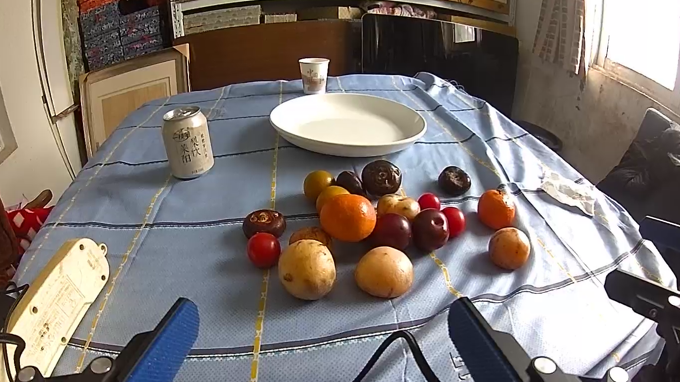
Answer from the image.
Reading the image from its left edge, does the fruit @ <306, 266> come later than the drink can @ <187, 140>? Yes
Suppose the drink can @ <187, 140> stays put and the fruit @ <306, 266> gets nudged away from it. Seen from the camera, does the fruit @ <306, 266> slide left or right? Right
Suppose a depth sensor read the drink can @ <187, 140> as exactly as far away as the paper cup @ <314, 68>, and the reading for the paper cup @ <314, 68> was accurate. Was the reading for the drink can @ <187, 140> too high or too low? Too high
